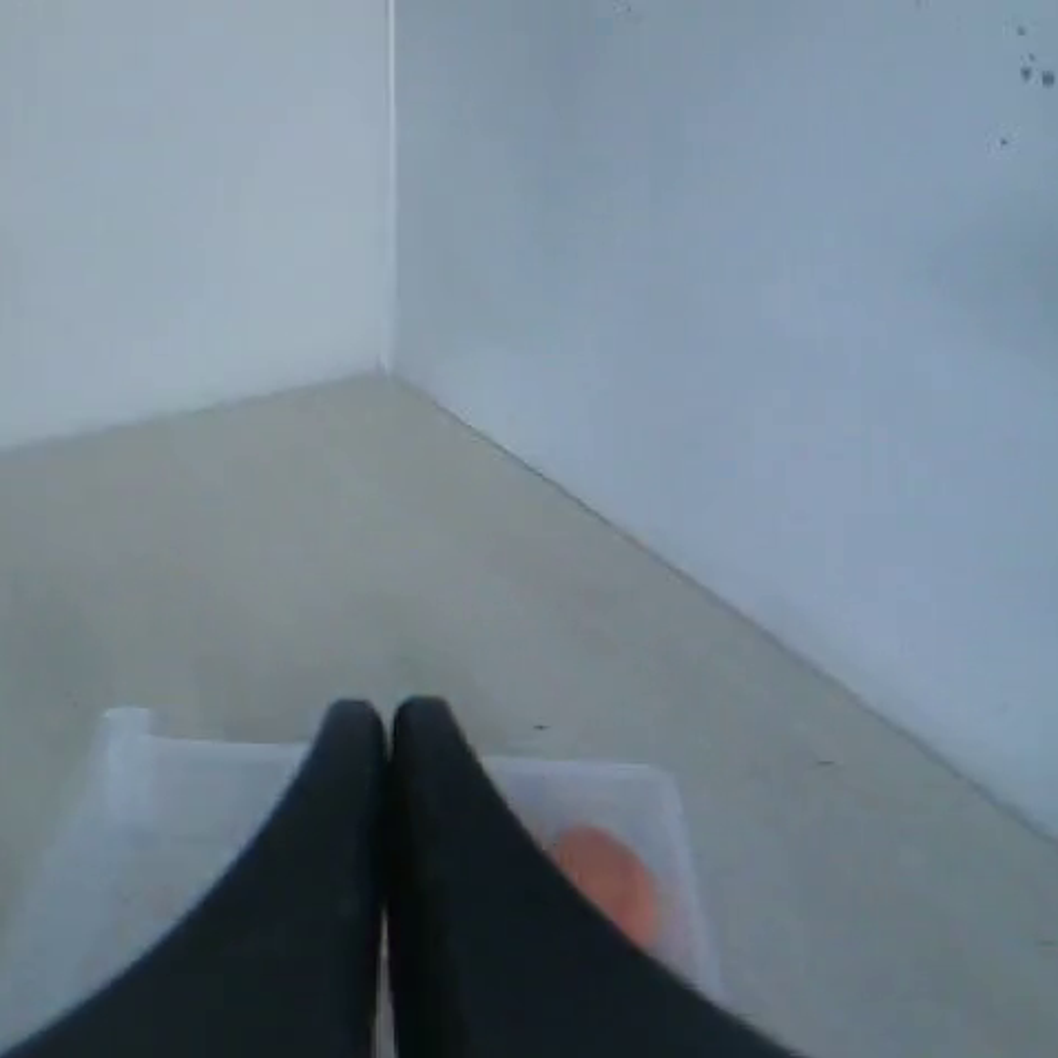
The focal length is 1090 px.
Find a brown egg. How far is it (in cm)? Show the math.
Location: (600, 864)
Opposite edges: (564, 831), (658, 925)
Apparent span = √((658 − 564)² + (925 − 831)²) = 133 px
Real span ≈ 5.0 cm
Distance = focal length × real span ÷ apparent span = 1090 × 5.0 ÷ 133 = 41.0 cm
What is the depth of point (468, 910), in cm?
7.7
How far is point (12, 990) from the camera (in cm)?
41.4
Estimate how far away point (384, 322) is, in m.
0.961
